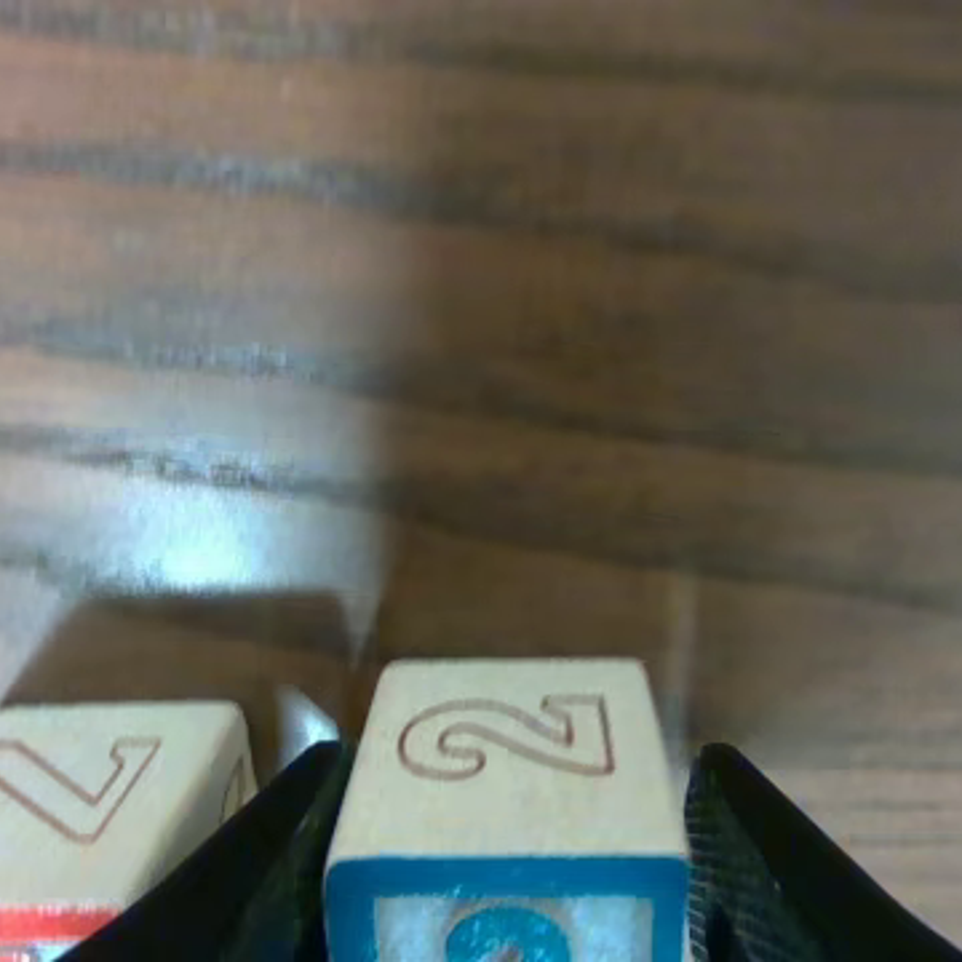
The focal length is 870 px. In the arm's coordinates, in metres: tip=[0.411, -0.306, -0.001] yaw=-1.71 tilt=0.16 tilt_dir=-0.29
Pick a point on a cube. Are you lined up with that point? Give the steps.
Cube: at (511, 837)
Spot straight below the gripper: (505, 789)
Gap right in the picture ≈ -0.001 m
Gap up in the picture ≈ 0.011 m, after correcting for the viewing angle (in raw pixels, the point is below the landing spot)
Picture right, in the arm's axes = (cos(yaw), sin(yaw)) = (cos(-1.71), sin(-1.71)) = (-0.139, -0.990)
Picture up, in the arm's axes = (-sin(yaw), cos(yaw)) = (0.990, -0.139)
Move = gap right × picture right + gap up × picture up = -0.001 × (-0.139, -0.990) + 0.011 × (0.990, -0.139) = (0.011, -0.001) m
Target = tip + move = (0.411, -0.306) + (0.011, -0.001) = (0.422, -0.307) m
Distance to move = √(0.011² + (-0.001)²) = 0.011 m
Lined up (within 0.02 m)? 0.011 < 0.02, so yes
